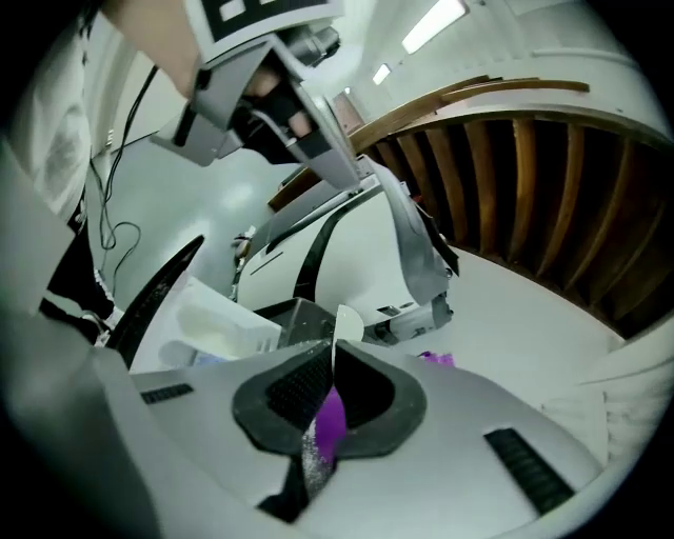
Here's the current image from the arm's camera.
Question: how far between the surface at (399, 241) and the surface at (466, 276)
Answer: 137 cm

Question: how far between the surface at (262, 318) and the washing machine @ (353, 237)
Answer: 33 cm

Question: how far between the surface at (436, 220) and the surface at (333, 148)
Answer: 183 cm

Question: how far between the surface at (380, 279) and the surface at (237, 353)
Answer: 36 cm

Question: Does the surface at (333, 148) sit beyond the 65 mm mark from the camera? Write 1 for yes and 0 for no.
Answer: 1

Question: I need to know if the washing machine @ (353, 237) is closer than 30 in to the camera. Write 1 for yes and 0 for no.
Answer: 1

